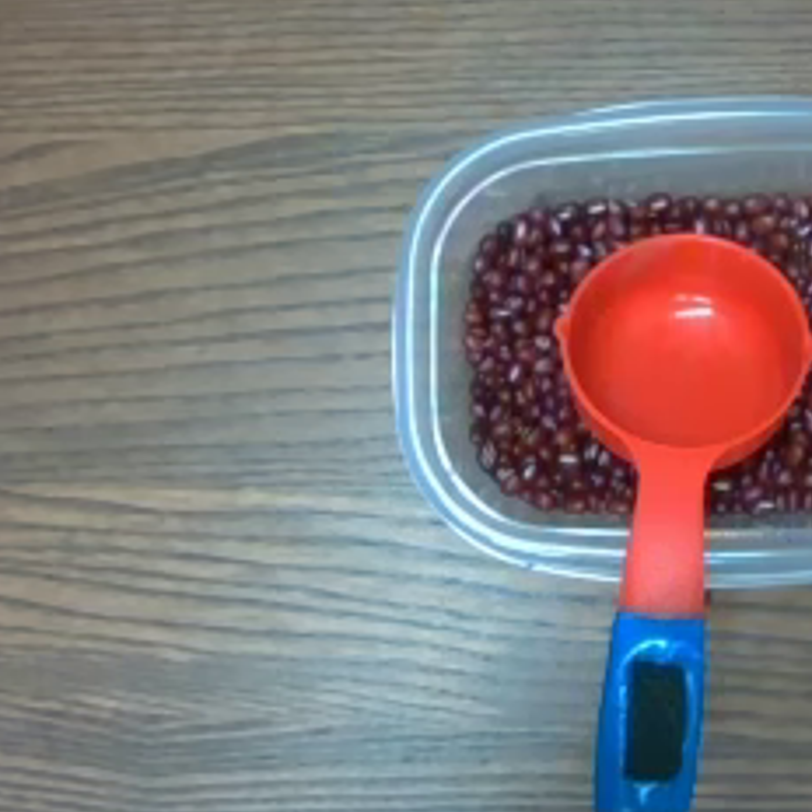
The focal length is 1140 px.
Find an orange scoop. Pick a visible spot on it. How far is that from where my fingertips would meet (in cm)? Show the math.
Where the fingertips would meet: pixel (488, 801), depth: about 9.5 cm
Orange scoop: pixel (684, 330), depth: about 31.4 cm
Forward = object depth - fingertip depth = 31.4 - 9.5 = 21.9 cm
Right of the fingertips: about 5.3 cm
Down from the fingertips: about -4.9 cm
Total distance = sqrt(forward^2 + right^2 + down^2) = sqrt(21.9^2 + 5.3^2 + (-4.9)^2) = 23.1 cm
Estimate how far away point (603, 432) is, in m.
0.289
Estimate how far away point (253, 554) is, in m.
0.367
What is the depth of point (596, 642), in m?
0.350
